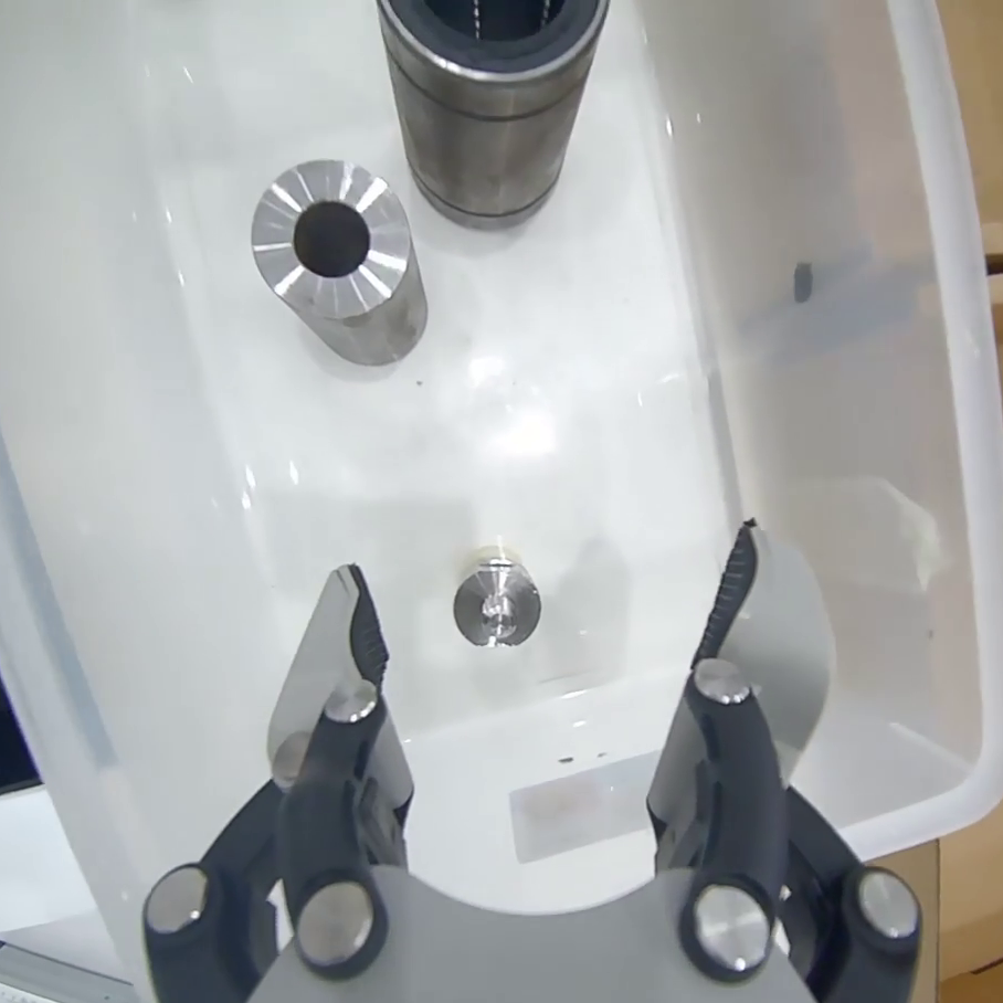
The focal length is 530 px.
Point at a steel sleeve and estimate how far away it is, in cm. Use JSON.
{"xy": [338, 259], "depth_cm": 13.3}
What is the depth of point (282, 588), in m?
0.183
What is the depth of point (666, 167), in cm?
17.8
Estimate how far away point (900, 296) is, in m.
0.109
